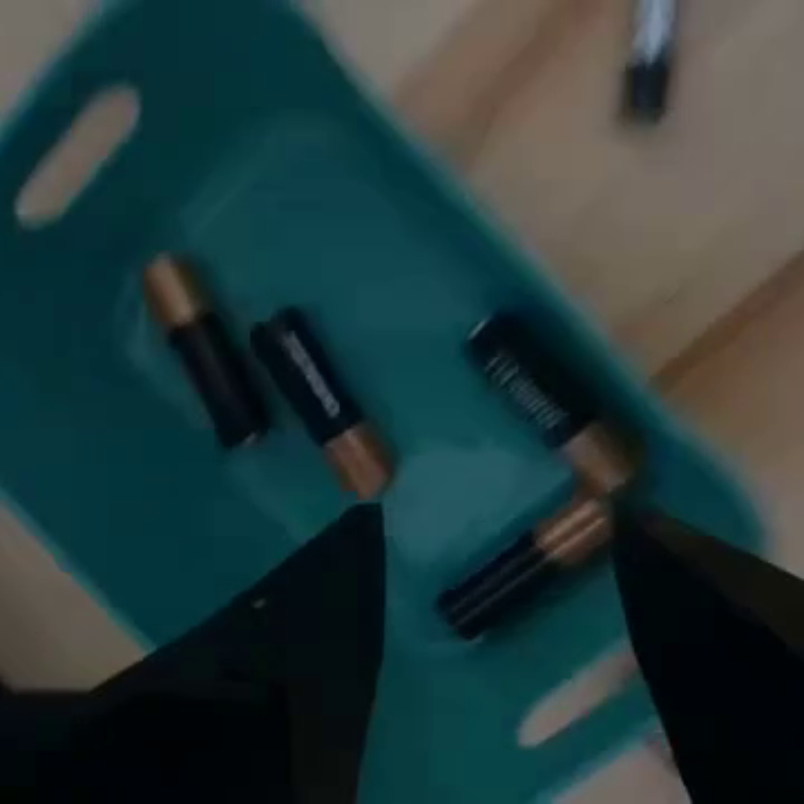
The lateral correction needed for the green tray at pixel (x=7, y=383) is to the left.
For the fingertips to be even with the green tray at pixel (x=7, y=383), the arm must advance 4.7 cm.
